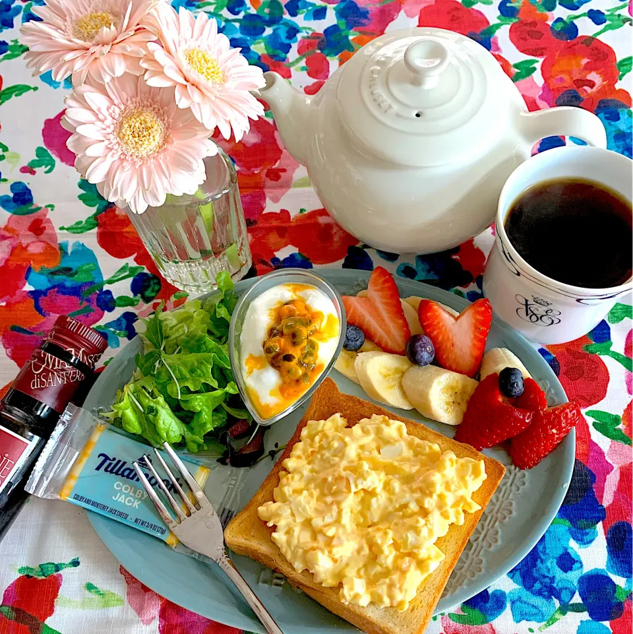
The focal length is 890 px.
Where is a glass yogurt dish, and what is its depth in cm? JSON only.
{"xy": [284, 341], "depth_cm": 54.8}
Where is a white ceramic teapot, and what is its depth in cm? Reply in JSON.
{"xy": [415, 138], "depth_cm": 51.9}
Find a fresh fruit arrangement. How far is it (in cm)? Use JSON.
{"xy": [449, 371], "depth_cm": 56.8}
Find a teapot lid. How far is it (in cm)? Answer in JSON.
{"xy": [422, 96], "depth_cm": 52.1}
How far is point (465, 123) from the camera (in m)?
0.520
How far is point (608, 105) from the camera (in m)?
0.685
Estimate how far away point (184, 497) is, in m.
0.545
